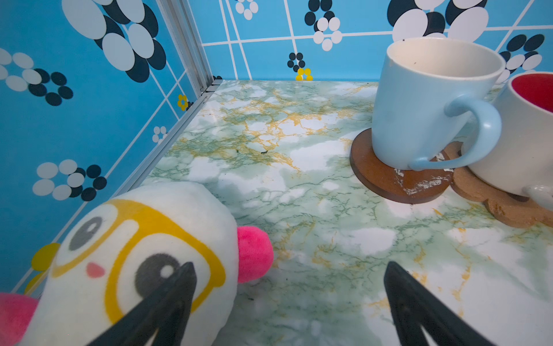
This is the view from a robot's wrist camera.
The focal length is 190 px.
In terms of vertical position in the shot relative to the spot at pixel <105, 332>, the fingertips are further up.
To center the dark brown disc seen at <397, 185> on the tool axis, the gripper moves 4.8 in right and 1.1 in down.
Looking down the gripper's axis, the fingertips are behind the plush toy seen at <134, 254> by 0.4 in.
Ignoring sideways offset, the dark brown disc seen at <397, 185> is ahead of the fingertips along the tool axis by 4.5 in.
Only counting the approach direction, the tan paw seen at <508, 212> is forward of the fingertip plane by 3.4 in.
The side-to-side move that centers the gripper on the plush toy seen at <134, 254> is 3.2 in left.
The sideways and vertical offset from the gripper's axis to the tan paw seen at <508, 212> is 8.6 in right and 1.6 in down.
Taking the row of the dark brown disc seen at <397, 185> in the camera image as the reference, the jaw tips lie below it.
